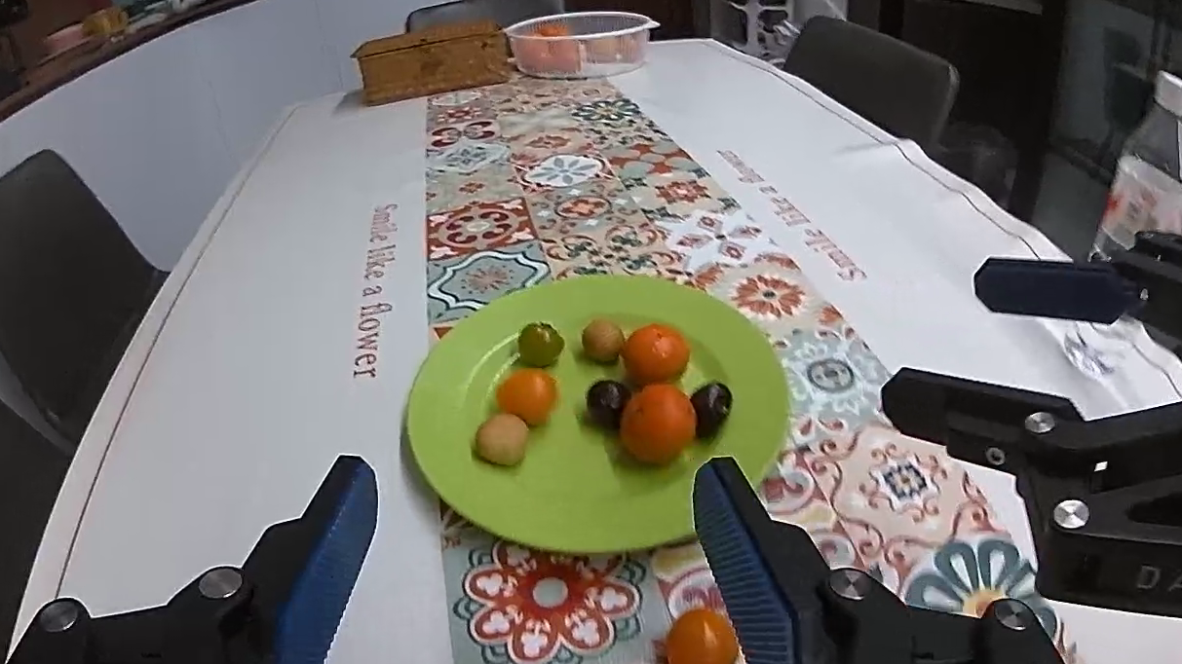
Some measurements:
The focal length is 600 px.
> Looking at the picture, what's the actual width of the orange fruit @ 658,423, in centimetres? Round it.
around 4cm
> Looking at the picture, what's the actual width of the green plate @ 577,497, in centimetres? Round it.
around 21cm
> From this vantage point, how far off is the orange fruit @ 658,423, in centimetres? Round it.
around 29cm
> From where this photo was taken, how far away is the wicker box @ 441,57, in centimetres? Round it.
around 93cm
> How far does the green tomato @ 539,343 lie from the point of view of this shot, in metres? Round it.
around 0.37m
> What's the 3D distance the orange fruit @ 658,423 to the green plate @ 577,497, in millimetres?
around 55mm
